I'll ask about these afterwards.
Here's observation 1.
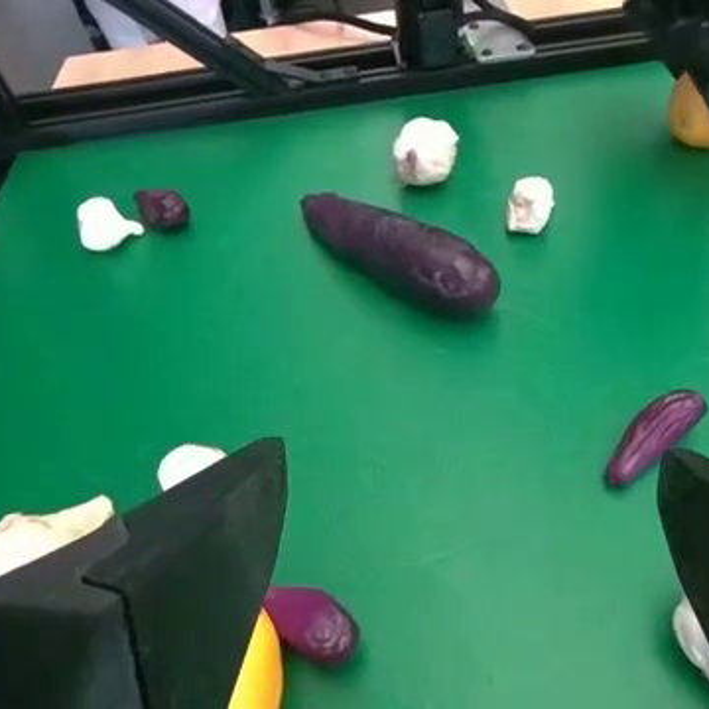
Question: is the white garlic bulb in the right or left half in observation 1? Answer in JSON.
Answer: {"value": "right"}

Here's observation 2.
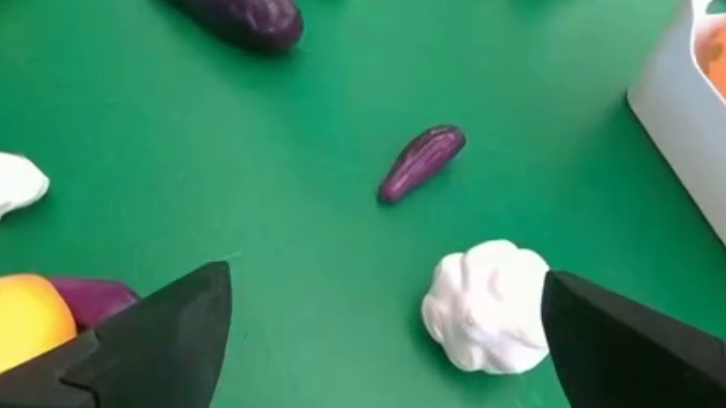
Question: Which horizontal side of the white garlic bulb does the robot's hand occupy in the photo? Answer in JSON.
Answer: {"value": "left"}

